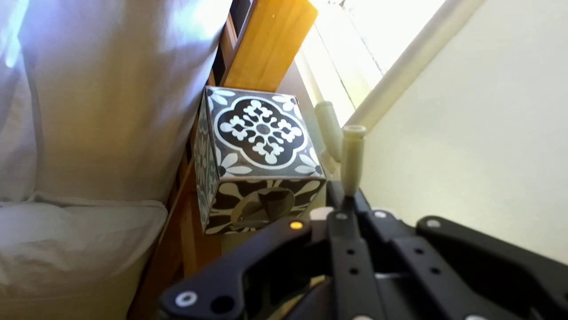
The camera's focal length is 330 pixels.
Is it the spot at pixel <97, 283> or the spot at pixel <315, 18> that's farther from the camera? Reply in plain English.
I think the spot at pixel <97, 283>.

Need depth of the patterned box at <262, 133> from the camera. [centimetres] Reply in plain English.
The depth is 34.3 cm.

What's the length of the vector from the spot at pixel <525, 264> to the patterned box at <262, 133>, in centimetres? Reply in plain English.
Looks like 27.0 cm.

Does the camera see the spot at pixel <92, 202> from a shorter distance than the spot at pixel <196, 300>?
No.

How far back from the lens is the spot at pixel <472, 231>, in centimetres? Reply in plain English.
Around 11.7 cm.

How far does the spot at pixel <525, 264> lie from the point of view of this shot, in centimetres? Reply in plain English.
About 9.8 cm.

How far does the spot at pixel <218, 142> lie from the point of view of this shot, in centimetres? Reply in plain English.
I'd say 31.7 cm.

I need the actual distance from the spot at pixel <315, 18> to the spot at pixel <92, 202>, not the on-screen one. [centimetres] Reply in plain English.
Looks like 58.3 cm.

